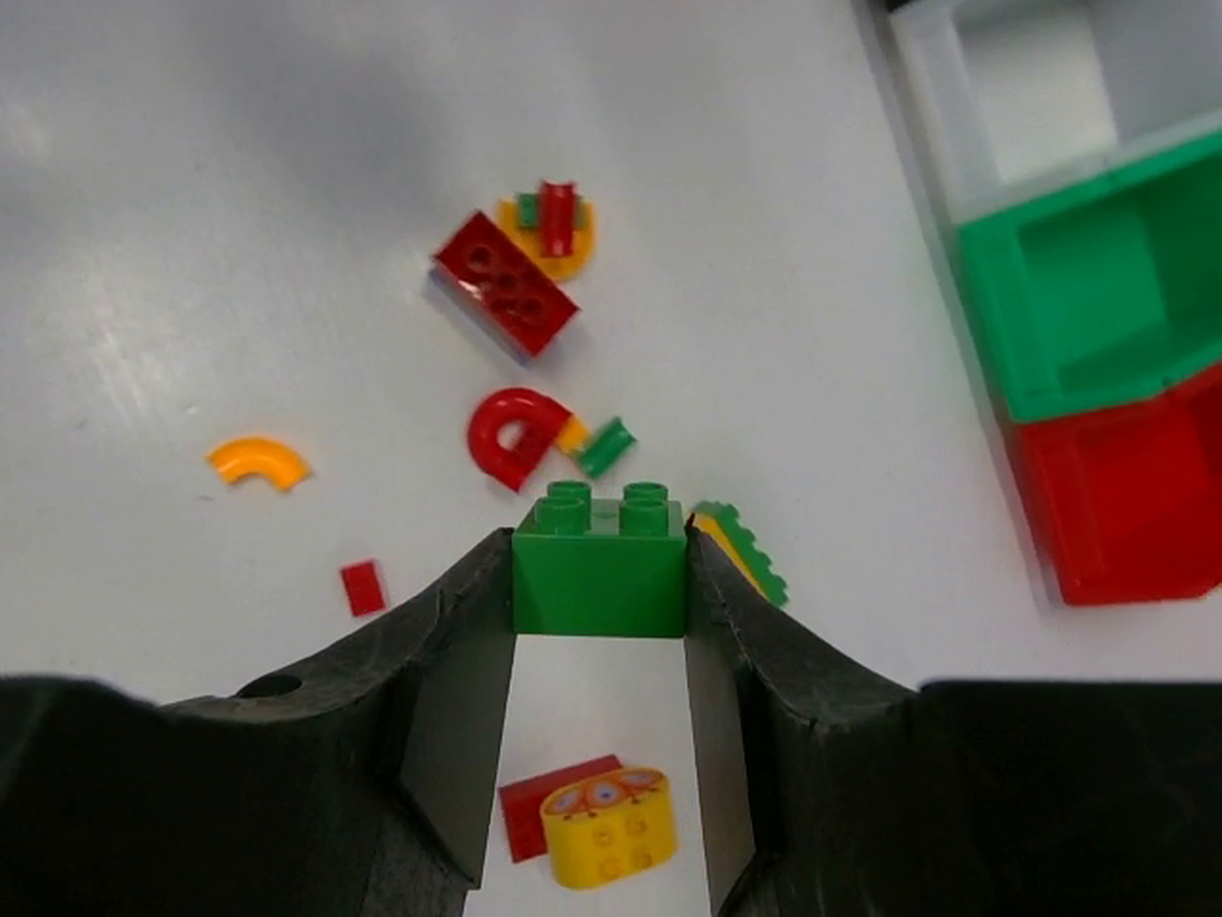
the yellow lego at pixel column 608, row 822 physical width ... 5.9 cm.
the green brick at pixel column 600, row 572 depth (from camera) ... 13.6 cm.
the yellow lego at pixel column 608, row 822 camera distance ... 34.1 cm.
